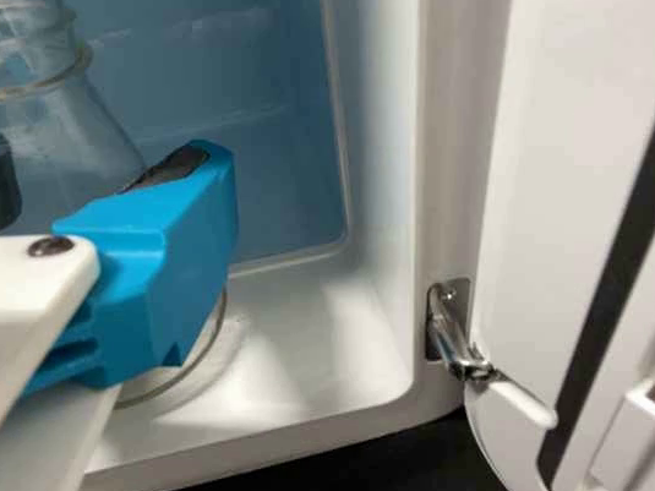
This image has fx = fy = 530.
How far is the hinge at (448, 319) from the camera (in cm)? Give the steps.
Physical size ≈ 2.7 cm
Endpoints: (438, 283), (465, 379)
Size in the image = √((465 - 438)² + (379 - 283)²) = 100 px
Depth = focal length × physical size / size in the image = 530 × 2.7 / 100 = 14.3 cm
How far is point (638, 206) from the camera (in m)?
0.09
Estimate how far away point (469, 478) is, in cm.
18.0
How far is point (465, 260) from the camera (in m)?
0.14
